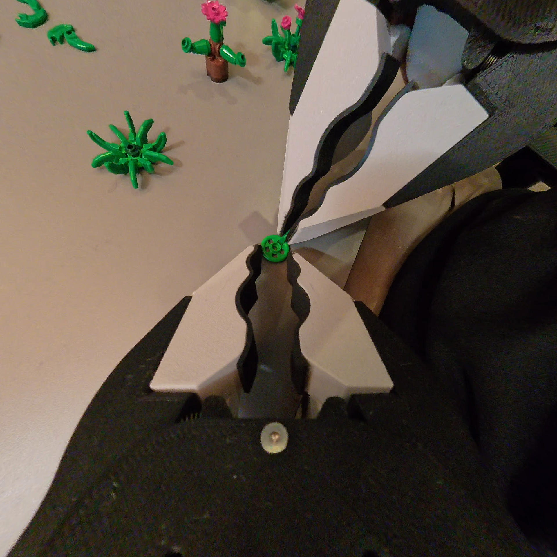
Query: how far is the spot at pixel column 131, row 152 from the spot at pixel column 525, row 263 in real life
Round it.
Result: Roughly 23 centimeters
Query: What distance is there between the spot at pixel column 439, row 522 and the spot at pixel column 466, row 66? Round it.
Result: Roughly 11 centimeters
Query: Is the spot at pixel column 525, row 263 more distant from the camera than 6 centimeters? Yes or no?
Result: Yes
Query: Where along the depth axis is the spot at pixel column 131, row 152, counting from the camera? Round it.
Result: Roughly 14 centimeters
Query: Give me the range from the camera to the spot at pixel column 160, row 329. Round it.
Result: Roughly 8 centimeters
